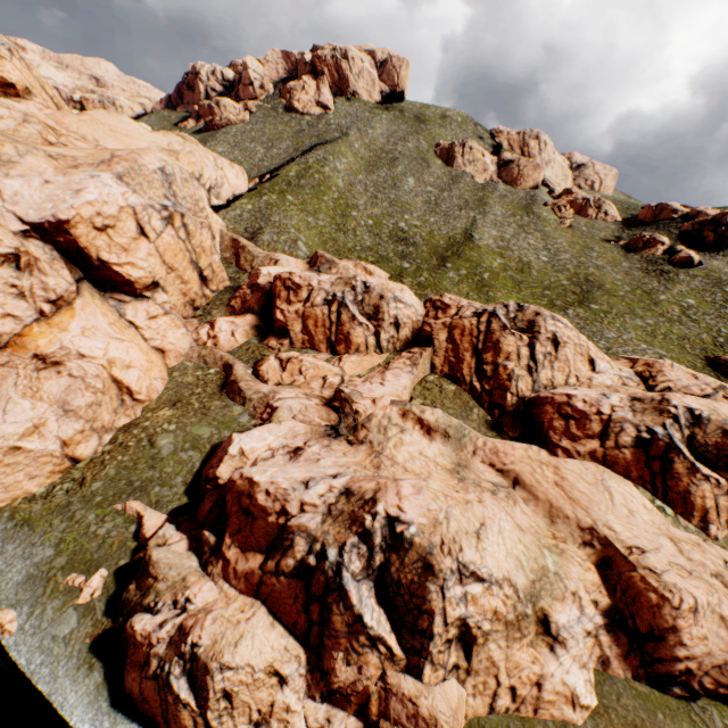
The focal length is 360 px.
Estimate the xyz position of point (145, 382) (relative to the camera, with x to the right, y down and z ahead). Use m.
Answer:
(-19.49, 1.67, 32.41)

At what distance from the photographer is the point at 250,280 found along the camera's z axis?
45.1m

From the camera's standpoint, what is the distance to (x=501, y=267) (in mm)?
56844

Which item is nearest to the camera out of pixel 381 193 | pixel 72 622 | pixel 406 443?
pixel 72 622

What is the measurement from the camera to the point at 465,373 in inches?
1427

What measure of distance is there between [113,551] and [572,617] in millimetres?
26474

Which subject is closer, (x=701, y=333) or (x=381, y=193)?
(x=701, y=333)

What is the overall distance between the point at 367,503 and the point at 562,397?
19940mm

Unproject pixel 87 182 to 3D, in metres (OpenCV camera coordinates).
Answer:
(-24.83, -16.26, 32.62)

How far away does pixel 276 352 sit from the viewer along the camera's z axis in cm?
3888

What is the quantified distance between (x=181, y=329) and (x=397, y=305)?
22.9 meters

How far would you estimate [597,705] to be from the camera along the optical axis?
1764 cm

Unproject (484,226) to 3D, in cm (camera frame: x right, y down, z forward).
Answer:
(2182, -2492, 6619)

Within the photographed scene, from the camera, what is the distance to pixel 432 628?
53.5 feet

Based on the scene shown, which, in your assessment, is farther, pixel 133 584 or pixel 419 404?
pixel 419 404

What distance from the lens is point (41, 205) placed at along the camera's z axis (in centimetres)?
3031

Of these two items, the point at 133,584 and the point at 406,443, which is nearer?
the point at 133,584

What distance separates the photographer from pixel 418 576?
17125 millimetres

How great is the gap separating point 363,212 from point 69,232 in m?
47.9

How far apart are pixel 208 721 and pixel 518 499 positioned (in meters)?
20.7

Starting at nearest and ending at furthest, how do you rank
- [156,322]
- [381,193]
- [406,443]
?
[406,443], [156,322], [381,193]

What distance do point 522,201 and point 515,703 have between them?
260 feet

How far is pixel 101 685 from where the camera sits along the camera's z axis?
17.5 meters
